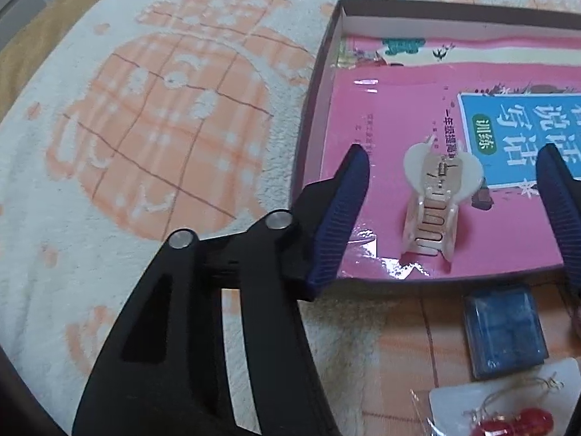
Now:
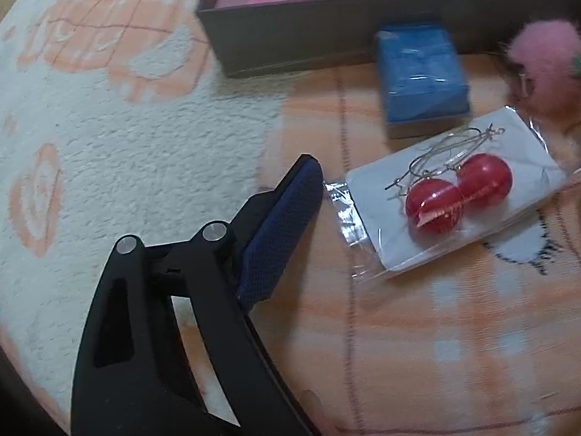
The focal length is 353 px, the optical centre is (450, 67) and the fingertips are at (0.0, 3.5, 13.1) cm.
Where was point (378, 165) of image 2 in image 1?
[457, 390]
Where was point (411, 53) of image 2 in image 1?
[501, 325]
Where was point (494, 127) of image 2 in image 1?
[555, 379]
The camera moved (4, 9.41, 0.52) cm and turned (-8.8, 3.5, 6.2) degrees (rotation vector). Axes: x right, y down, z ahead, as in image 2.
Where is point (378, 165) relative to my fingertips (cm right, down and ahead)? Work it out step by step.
In image 1: (457, 390)
Lens distortion: too large to triangulate
Depth ≈ 11.1 cm
Right of the camera ≈ -2.4 cm
Down from the camera ≈ 3.2 cm
From the fingertips = (right, down, depth) - fingertips = (-2.4, 3.2, 11.1) - (0.0, 3.5, 13.1) = (-2.4, -0.3, -2.0) cm
Between the fingers? maybe
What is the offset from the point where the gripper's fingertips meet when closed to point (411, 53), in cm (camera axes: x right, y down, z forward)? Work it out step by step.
In image 1: (501, 325)
Lens distortion: too large to triangulate
Depth ≈ 13.3 cm
Right of the camera = (x - centre x) * depth / focal length = (411 - 450) * 13.3 / 353 = -1.5 cm
Down from the camera = (y - centre y) * depth / focal length = (53 - 67) * 13.3 / 353 = -0.5 cm
From the fingertips = (right, down, depth) - fingertips = (-1.5, -0.5, 13.3) - (0.0, 3.5, 13.1) = (-1.5, -4.0, 0.2) cm
Between the fingers? no
